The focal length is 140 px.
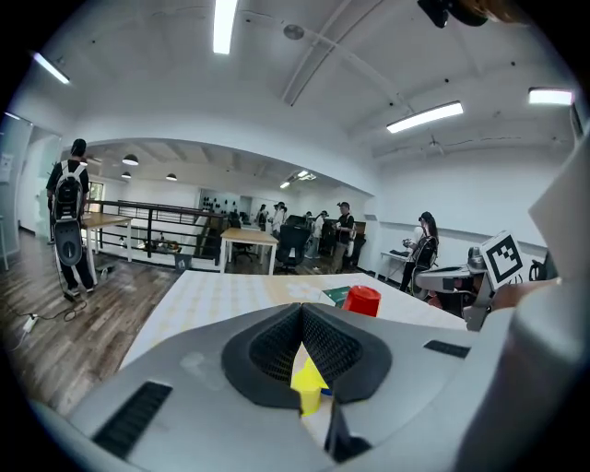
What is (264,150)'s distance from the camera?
2.018 metres

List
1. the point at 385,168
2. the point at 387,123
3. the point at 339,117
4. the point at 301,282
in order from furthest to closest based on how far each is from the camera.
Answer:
the point at 385,168
the point at 339,117
the point at 387,123
the point at 301,282

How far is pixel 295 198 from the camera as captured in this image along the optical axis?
5.530 meters

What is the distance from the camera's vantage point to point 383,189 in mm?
3086

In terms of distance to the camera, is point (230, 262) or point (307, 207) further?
point (307, 207)

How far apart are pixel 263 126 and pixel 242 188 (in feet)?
10.426

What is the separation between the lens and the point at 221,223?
2106 mm

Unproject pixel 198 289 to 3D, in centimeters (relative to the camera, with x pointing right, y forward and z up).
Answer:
(-37.6, 45.2, -19.9)

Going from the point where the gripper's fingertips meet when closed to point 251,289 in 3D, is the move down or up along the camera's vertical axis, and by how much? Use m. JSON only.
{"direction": "down", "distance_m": 0.165}

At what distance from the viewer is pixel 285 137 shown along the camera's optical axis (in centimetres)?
210.7

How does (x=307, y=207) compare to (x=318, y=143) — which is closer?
(x=318, y=143)

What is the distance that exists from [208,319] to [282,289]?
340 millimetres

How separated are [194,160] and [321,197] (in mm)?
4996

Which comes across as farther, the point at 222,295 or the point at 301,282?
the point at 301,282

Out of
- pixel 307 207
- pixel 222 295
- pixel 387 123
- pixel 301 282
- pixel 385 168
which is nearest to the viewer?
pixel 222 295

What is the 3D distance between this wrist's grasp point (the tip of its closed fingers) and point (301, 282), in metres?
0.630

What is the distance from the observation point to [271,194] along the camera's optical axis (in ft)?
17.023

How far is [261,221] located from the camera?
3.844 meters

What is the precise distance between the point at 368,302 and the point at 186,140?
277.0cm

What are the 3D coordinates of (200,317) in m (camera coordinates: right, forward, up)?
(-0.276, 0.321, -0.231)

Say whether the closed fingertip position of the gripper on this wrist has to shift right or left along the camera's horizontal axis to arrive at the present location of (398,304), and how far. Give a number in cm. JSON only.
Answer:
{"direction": "right", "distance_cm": 49.4}

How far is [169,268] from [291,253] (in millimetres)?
2028

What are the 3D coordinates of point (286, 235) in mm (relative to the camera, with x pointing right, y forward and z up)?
(-163, 2149, 26)

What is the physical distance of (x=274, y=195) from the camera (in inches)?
205.52

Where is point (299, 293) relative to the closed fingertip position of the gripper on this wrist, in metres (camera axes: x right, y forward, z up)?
(0.003, 0.480, -0.196)

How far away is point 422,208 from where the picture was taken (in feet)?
7.280

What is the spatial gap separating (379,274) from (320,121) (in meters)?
3.666
